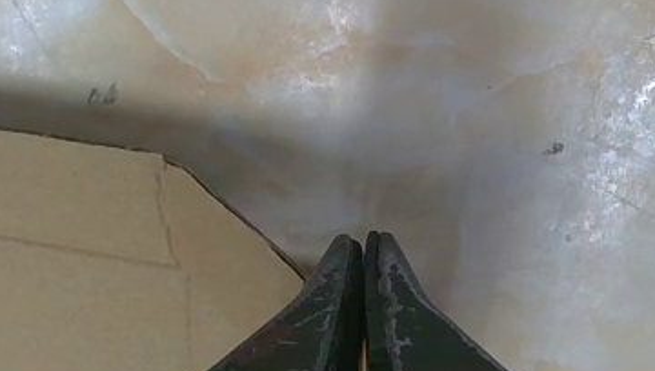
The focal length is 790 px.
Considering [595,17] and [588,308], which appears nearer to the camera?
[595,17]

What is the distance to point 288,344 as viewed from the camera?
0.093 meters

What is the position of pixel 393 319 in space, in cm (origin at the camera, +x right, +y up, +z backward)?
(0.9, -1.7, -10.0)

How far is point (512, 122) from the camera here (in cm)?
14.1

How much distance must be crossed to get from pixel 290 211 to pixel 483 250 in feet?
0.127

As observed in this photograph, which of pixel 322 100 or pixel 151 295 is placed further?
pixel 151 295

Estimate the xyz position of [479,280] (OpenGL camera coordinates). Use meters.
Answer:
(0.031, -0.019, -0.157)

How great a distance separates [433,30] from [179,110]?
0.169 ft

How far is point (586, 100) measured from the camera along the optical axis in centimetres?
13.7

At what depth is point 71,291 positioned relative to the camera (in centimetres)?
17.5

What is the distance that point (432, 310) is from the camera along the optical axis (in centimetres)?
10.4

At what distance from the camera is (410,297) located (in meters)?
0.109

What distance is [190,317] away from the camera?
6.79 inches

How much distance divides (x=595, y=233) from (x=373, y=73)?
5.2 centimetres

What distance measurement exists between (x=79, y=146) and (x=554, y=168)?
0.092 meters

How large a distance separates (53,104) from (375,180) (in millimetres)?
65

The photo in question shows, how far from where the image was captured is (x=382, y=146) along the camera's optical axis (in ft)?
0.486

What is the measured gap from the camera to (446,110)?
0.468 ft

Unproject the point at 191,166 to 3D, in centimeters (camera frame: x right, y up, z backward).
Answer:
(-2.6, 0.4, -15.8)

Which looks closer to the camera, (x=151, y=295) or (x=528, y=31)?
(x=528, y=31)

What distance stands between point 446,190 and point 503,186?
11 mm
